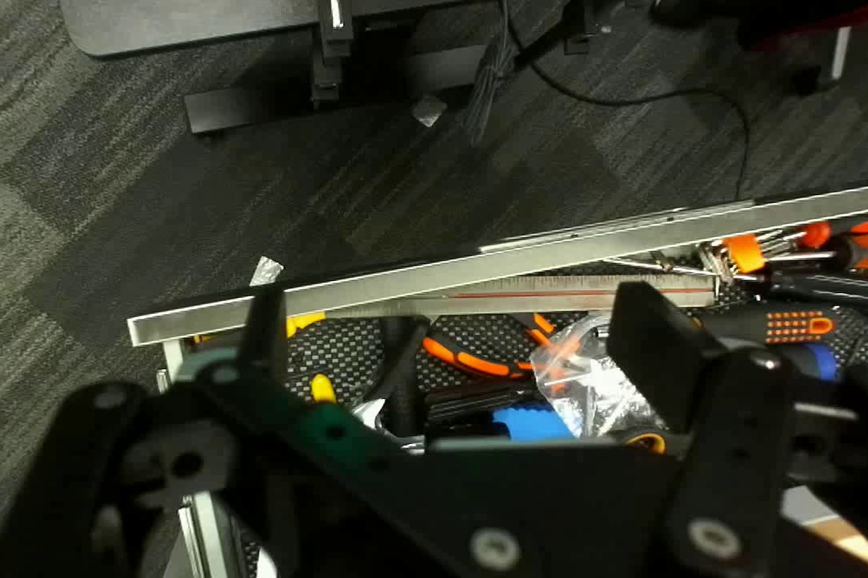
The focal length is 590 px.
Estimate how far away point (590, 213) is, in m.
1.51
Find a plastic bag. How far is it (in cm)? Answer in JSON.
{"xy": [587, 390], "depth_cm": 52.8}
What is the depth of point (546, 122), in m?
1.50
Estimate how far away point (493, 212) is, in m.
1.49
